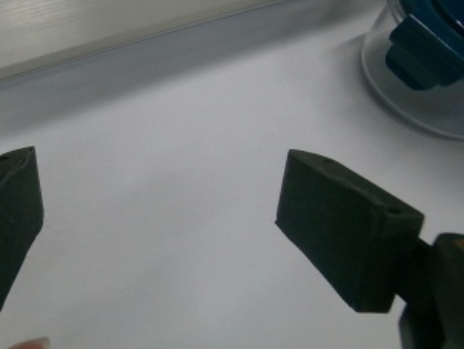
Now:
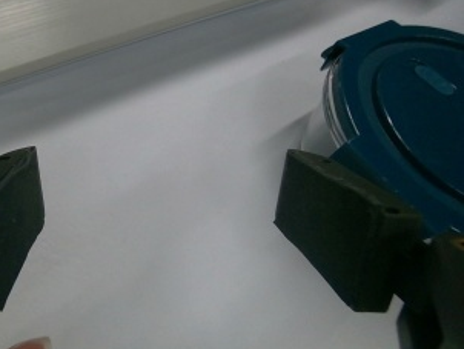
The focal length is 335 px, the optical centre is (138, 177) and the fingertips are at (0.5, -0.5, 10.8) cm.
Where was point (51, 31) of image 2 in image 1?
[82, 22]
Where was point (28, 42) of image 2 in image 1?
[60, 31]
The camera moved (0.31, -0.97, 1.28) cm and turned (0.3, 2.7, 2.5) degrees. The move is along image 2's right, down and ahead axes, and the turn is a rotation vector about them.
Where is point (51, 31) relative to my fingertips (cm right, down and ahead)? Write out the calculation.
Match in image 1: (82, 22)
Lens distortion: small
Corrected for the turn = (82, 22) rotated by (-0.3, -2.7, -2.5) degrees = (59, 26)
Shift in x = 59 − 51 = 8 px, too small to triangulate
Depth ≈ 23.8 cm
Right of the camera = (x − centre x) × depth ÷ focal length = (51 − 138) × 23.8 ÷ 335 = -6.2 cm
Down from the camera = (y − centre y) × depth ÷ focal length = (31 − 177) × 23.8 ÷ 335 = -10.4 cm
Offset = (right, down, depth) − fingertips = (-6.2, -10.4, 23.8) − (0.5, -0.5, 10.8) = (-6.7, -9.9, 13.0) cm
Between the fingers? no
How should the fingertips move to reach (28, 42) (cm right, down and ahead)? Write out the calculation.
Match in image 1: (60, 31)
Lens distortion: small
Corrected for the turn = (60, 31) rotated by (-0.3, -2.7, -2.5) degrees = (37, 35)
Shift in x = 37 − 28 = 9 px, too small to triangulate
Depth ≈ 23.0 cm
Right of the camera = (x − centre x) × depth ÷ focal length = (28 − 138) × 23.0 ÷ 335 = -7.6 cm
Down from the camera = (y − centre y) × depth ÷ focal length = (42 − 177) × 23.0 ÷ 335 = -9.3 cm
Offset = (right, down, depth) − fingertips = (-7.6, -9.3, 23.0) − (0.5, -0.5, 10.8) = (-8.1, -8.8, 12.2) cm
Between the fingers? no
